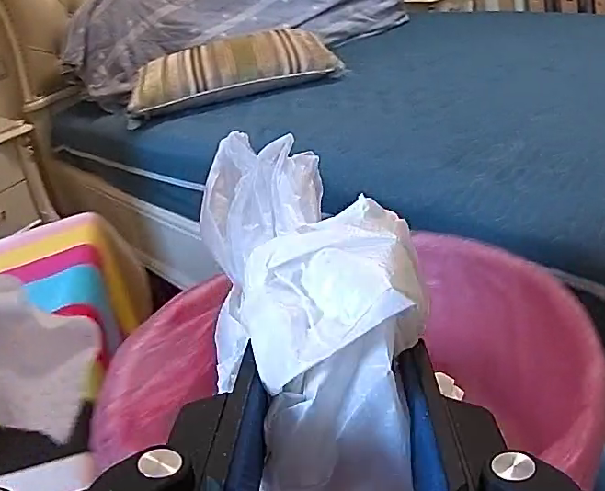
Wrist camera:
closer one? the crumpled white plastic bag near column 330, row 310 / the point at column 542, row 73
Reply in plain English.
I'd say the crumpled white plastic bag near column 330, row 310.
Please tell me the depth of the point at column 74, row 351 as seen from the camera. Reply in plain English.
Around 5.8 inches.
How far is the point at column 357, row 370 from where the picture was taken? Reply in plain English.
Roughly 4.0 inches from the viewpoint.
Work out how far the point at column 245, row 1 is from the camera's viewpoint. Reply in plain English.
Approximately 69.6 inches.
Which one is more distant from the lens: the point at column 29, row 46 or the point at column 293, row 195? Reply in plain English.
Farther: the point at column 29, row 46
